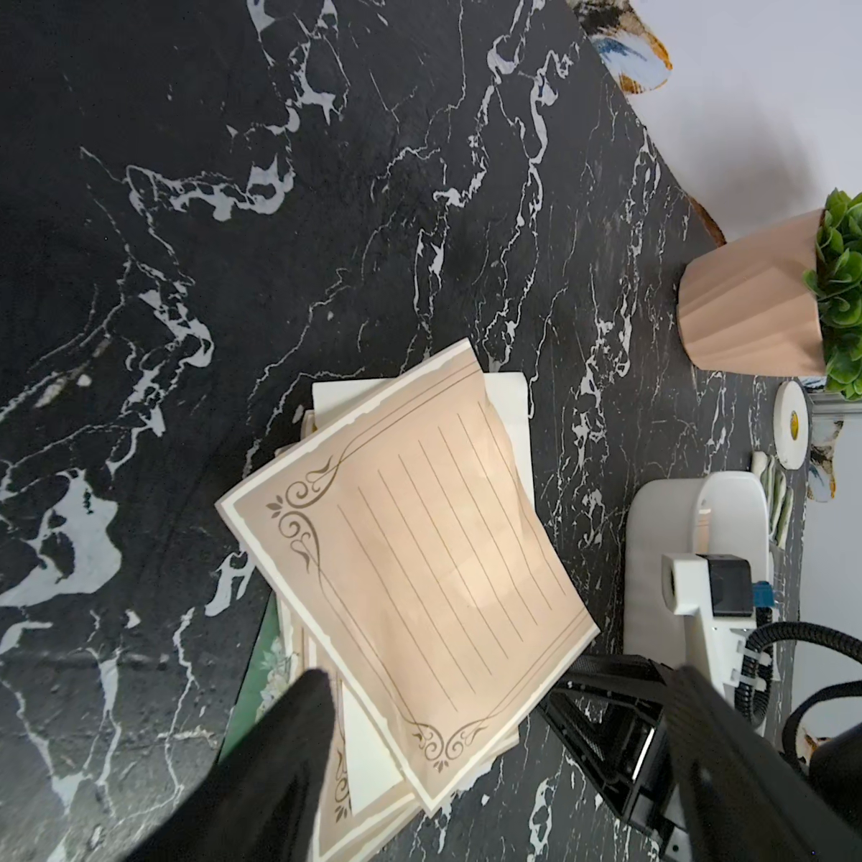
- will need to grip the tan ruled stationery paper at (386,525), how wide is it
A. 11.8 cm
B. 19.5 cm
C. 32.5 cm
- A.
